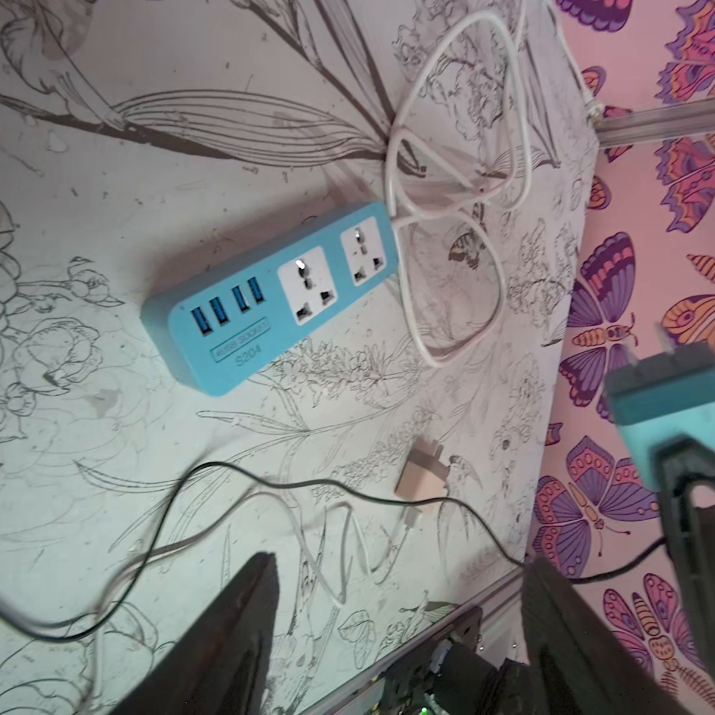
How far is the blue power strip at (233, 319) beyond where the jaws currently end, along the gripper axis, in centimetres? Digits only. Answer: 12.3
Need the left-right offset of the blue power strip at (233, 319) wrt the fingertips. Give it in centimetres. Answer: 8.4 left
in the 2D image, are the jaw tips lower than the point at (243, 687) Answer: nope
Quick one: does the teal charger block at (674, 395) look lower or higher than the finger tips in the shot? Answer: higher
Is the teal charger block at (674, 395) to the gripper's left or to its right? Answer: right
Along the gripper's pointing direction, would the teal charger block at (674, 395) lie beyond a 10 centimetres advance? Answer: nope
